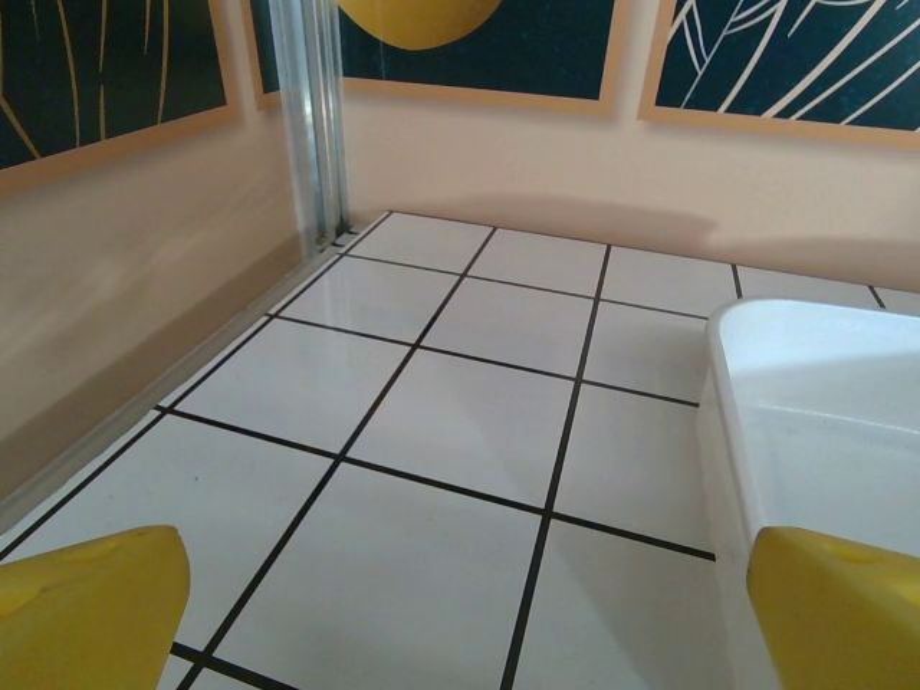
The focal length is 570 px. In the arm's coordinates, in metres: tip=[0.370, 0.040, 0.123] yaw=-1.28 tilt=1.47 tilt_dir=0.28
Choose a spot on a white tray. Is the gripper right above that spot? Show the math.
White tray: pixel (818, 417)
Going straight down, the gripper lands: below the picture
Error right in the picture ~ 0.193 m
Error up in the picture ~ 0.170 m
Picture right, in the arm's axes = (cos(yaw), sin(yaw)) = (cos(-1.28), sin(-1.28)) = (0.287, -0.958)
Picture up, in the arm's axes = (-sin(yaw), cos(yaw)) = (0.958, 0.287)
Move = error right * picture right + error up * picture up = 0.193 * (0.287, -0.958) + 0.170 * (0.958, 0.287) = (0.218, -0.136) m
Goal = tip + move = (0.370, 0.040) + (0.218, -0.136) = (0.588, -0.096) m
Distance to move = sqrt(0.218**2 + (-0.136)**2) = 0.257 m
Lined up (within 0.02 m)? 0.257 >= 0.02, so no
